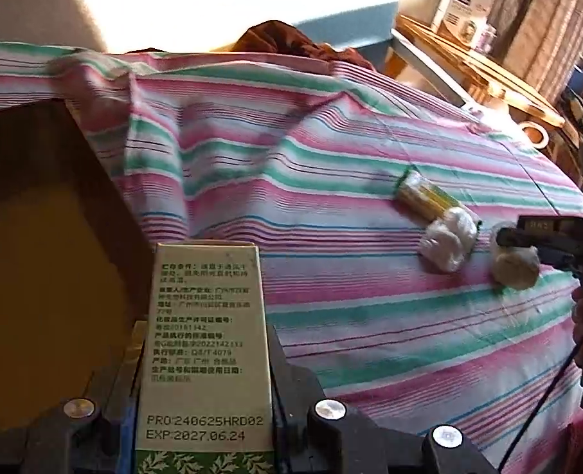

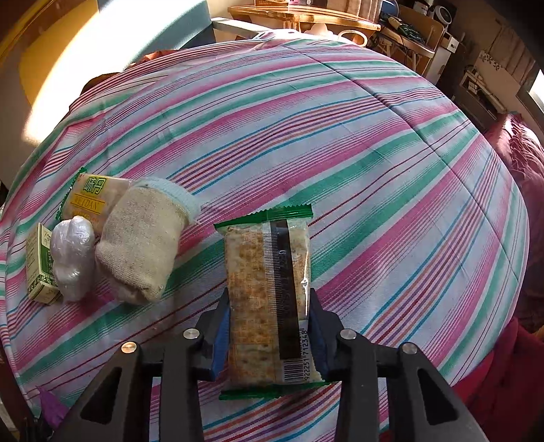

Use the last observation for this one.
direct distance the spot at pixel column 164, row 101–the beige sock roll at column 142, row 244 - 22 cm
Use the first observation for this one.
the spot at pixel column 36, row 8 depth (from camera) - 67 cm
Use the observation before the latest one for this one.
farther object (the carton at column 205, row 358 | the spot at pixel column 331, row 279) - The spot at pixel column 331, row 279
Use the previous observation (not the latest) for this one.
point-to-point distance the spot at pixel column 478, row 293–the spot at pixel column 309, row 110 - 27 cm
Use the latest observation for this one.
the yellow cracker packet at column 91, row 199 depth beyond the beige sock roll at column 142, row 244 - 3 cm
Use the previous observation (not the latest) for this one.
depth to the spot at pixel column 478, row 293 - 35 cm
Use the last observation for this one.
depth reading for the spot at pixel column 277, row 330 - 9 cm
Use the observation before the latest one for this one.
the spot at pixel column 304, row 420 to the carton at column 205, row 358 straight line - 3 cm
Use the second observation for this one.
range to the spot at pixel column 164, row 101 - 22 cm
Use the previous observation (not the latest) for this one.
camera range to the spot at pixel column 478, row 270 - 38 cm
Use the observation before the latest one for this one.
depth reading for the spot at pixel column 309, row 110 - 45 cm
